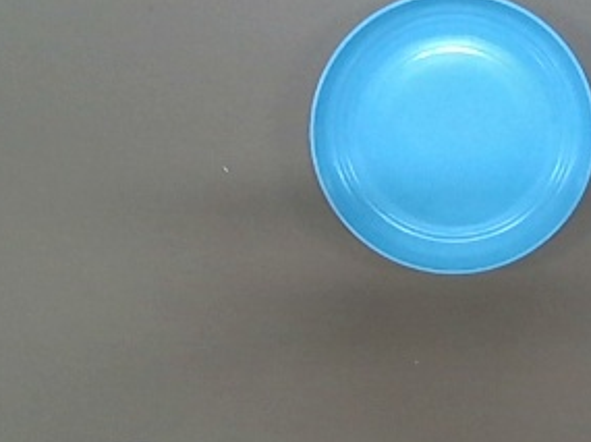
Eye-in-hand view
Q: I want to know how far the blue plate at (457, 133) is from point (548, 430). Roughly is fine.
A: 24 centimetres.
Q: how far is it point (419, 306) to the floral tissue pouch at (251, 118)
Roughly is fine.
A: I can't find the floral tissue pouch in this picture.
